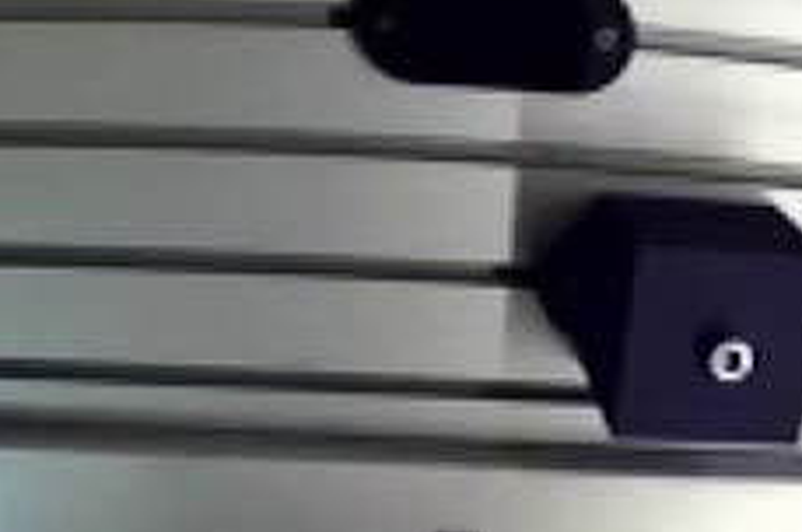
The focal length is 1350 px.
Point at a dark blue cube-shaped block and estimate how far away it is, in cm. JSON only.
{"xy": [677, 281], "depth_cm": 46.0}
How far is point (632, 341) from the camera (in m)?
0.470
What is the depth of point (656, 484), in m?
0.565
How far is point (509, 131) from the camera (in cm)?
50.8
